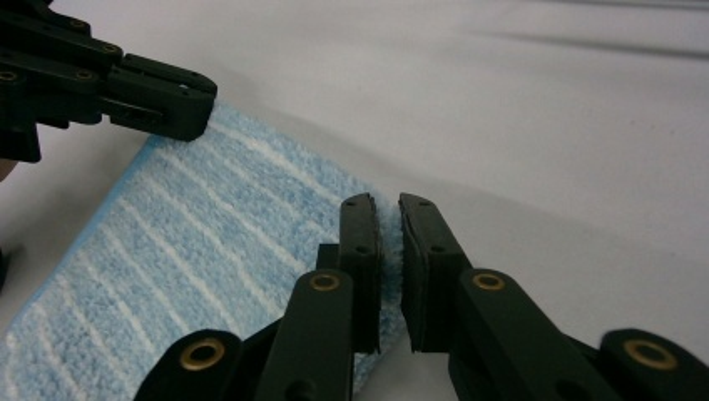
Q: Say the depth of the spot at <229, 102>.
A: Close to 198 millimeters.
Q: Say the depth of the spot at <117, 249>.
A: Close to 144 millimeters.
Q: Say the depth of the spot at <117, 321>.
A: Close to 118 millimeters.
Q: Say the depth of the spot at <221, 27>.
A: Close to 238 millimeters.
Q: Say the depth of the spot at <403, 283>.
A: Close to 90 millimeters.
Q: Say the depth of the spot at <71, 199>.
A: Close to 222 millimeters.
